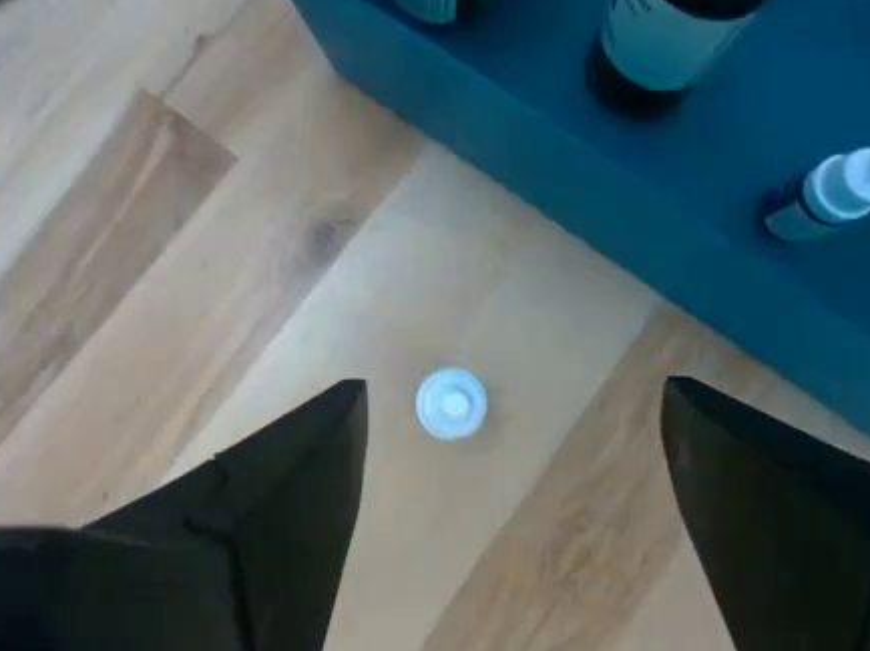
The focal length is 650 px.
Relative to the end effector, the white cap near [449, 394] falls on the left.
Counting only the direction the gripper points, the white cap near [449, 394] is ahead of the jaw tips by 4.6 centimetres.
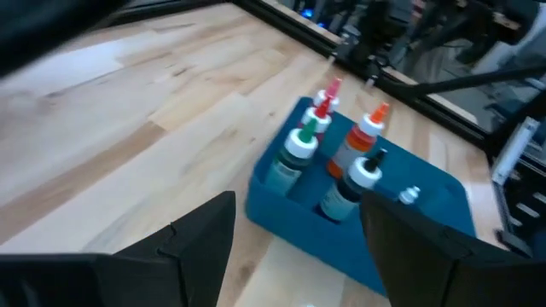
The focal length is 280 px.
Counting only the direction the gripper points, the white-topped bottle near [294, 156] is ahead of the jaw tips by 15.6 centimetres.
